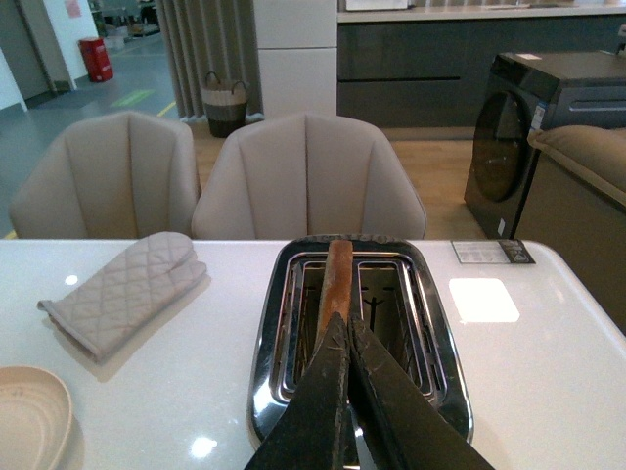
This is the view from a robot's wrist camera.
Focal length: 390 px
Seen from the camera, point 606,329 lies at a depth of 0.56 meters.
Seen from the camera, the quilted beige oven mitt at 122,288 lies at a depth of 0.60 meters.
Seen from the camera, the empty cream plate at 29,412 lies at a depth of 0.45 meters.
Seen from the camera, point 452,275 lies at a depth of 0.66 meters.
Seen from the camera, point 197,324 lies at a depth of 0.57 meters.
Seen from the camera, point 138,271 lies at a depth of 0.63 meters.
